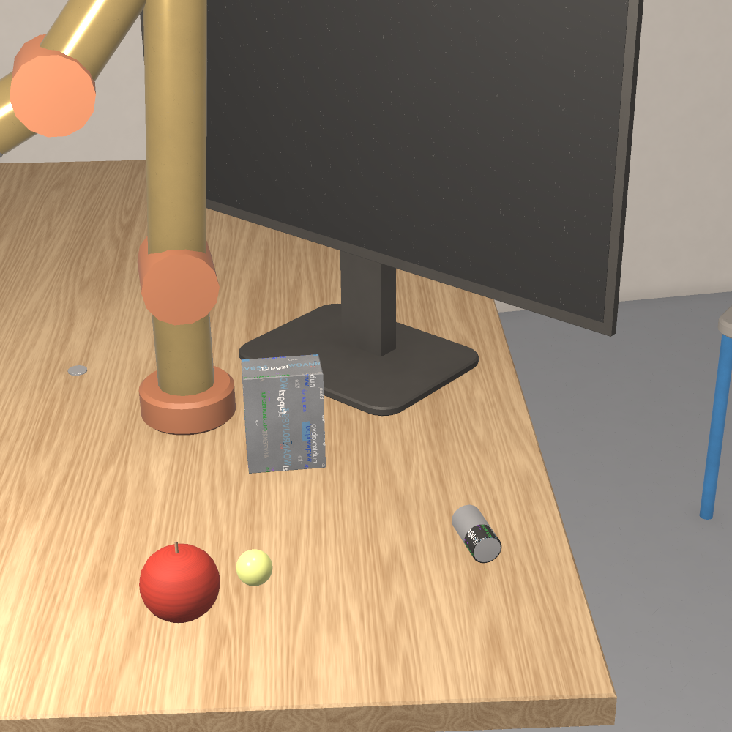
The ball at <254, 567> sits 1.05 m from the camera.
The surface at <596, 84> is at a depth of 1.11 m.
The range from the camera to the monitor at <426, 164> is 1.26 m.
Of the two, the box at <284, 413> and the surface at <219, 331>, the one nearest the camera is the box at <284, 413>.
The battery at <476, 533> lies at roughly 1.09 m from the camera.
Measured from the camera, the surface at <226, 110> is 1.42 m away.
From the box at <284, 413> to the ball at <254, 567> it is 0.19 m.
